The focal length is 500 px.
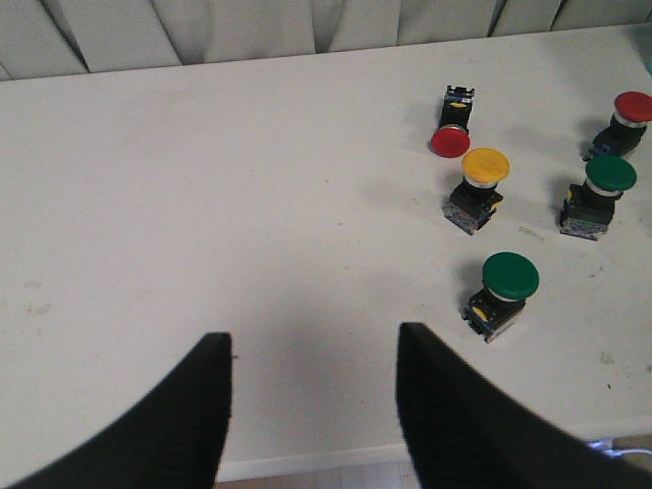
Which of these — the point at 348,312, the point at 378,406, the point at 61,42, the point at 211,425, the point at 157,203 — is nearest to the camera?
the point at 211,425

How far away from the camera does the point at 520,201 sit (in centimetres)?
46.1

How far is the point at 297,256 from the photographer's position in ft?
1.416

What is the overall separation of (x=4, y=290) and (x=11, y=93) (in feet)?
0.867

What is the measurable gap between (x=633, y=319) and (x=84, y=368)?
0.422 meters

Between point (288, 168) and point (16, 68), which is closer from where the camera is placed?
point (288, 168)

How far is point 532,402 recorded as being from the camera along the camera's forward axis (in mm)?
358

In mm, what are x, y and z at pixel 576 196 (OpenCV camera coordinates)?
(207, -22, 417)

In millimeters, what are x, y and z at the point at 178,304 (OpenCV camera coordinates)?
(-120, 67, 408)

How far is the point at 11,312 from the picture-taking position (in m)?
0.408

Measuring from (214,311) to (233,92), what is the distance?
0.885ft

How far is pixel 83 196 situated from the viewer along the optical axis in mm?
480

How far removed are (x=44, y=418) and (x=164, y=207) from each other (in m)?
0.195

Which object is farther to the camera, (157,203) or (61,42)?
(61,42)

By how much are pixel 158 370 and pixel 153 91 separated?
1.074 ft

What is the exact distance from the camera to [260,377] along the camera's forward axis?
0.371 m

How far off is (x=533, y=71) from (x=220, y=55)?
0.359m

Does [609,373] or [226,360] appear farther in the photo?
[609,373]

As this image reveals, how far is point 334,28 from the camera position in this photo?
0.579 m

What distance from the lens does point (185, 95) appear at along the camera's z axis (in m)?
0.561

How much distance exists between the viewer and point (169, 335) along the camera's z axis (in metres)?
0.393

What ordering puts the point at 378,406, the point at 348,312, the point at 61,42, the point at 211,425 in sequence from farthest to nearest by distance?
the point at 61,42 → the point at 348,312 → the point at 378,406 → the point at 211,425

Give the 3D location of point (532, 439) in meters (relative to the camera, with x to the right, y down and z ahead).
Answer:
(0.029, 0.030, 0.071)
